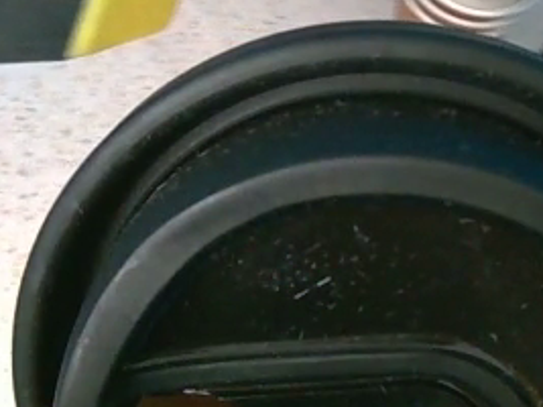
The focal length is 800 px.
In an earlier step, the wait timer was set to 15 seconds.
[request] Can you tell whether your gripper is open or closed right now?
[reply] No, I can't tell, because a pair of jaws isn't clearly visible in this view.
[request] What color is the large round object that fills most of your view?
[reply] Black
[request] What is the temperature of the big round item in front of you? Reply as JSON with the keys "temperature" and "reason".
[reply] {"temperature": null, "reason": "A photo can't show how hot or cold it is."}
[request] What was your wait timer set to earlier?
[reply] 15 seconds
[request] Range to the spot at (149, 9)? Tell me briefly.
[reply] That's 23.1 cm.
